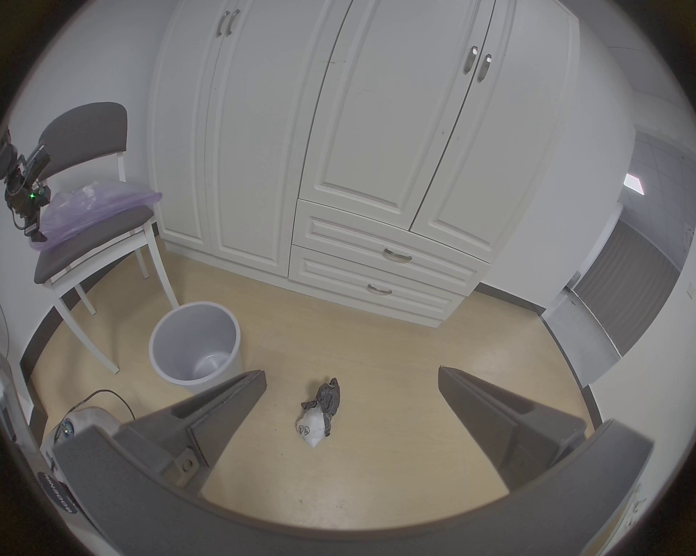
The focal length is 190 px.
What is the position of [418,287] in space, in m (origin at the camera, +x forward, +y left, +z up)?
(0.773, -0.299, -0.040)

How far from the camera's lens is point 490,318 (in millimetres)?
1173

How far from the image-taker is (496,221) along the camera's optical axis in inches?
22.01

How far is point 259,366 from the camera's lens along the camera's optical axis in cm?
57.1

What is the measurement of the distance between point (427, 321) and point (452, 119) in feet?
2.806

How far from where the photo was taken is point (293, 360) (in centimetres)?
62.4

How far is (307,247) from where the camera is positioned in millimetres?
713

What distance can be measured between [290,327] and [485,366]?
1.002 meters

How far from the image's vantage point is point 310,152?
0.507 metres

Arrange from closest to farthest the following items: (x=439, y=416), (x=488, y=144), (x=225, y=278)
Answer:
(x=488, y=144) → (x=439, y=416) → (x=225, y=278)

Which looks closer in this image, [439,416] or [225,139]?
[225,139]

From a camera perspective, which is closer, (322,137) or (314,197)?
(322,137)

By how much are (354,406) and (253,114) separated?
99.7 cm

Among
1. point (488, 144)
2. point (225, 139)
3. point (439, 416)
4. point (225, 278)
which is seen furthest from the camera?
point (225, 278)

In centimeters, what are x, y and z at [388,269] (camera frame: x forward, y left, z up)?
(73.0, -15.7, 3.5)

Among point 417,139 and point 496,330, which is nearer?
point 417,139

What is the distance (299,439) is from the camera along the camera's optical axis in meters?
0.429

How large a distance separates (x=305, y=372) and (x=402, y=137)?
807 millimetres

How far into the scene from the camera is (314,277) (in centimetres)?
80.5

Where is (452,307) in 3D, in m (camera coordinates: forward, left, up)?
(0.824, -0.496, -0.140)

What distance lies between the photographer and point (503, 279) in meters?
1.325

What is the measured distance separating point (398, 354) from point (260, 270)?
2.378 ft

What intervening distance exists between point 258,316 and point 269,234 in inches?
13.16
